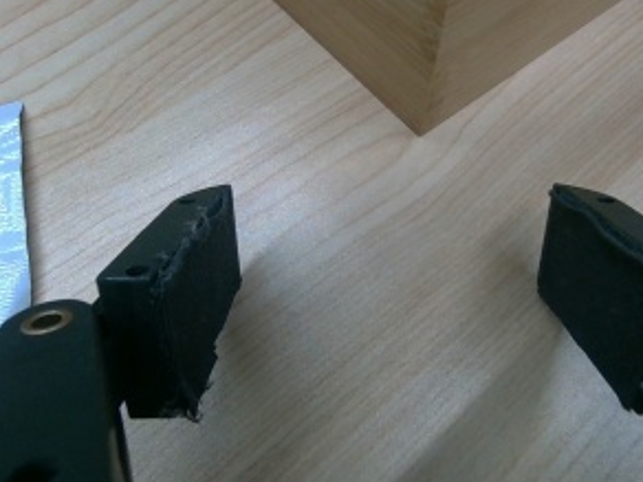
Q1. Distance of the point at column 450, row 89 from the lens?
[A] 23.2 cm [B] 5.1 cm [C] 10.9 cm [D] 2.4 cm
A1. C

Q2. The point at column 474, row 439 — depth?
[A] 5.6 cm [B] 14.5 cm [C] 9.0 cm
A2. C

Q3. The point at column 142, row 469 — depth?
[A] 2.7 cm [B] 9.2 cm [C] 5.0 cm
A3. B

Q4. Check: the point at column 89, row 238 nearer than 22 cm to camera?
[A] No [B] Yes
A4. B

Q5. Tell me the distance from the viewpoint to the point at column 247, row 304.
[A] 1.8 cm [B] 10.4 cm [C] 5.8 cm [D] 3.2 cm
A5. B

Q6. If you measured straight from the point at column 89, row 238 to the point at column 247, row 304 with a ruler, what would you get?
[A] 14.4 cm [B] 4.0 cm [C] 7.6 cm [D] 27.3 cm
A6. B

